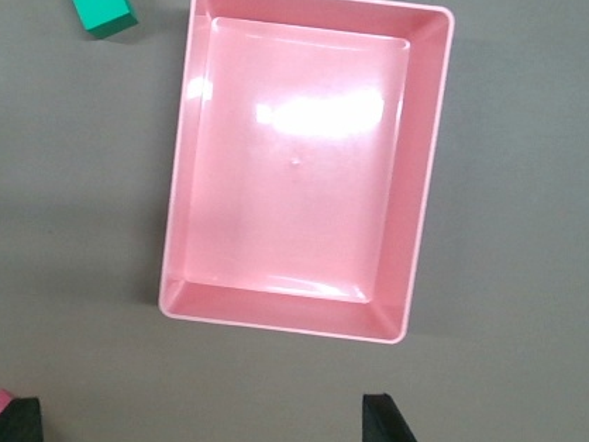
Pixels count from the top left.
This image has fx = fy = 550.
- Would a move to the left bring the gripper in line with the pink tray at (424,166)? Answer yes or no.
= no
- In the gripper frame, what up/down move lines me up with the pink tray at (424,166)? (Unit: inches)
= 2 up
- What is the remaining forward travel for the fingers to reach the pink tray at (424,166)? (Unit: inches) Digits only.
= 14
